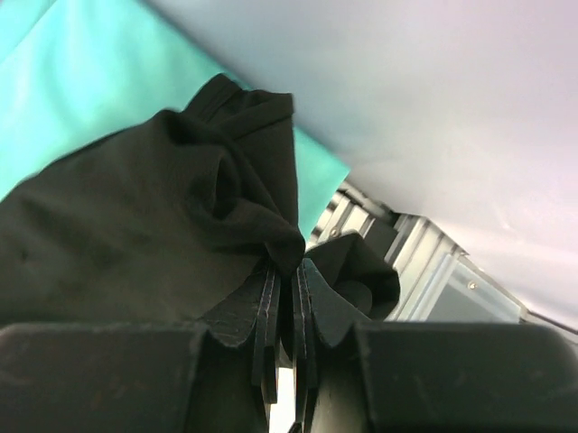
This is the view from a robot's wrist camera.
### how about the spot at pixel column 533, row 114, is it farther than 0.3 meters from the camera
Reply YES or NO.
NO

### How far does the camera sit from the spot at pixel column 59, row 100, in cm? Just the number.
21.1

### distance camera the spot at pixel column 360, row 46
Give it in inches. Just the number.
7.1

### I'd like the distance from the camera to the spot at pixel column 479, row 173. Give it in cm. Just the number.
24.0

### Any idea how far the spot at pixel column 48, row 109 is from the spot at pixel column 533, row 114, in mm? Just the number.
261

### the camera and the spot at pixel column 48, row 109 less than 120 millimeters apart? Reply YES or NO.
NO

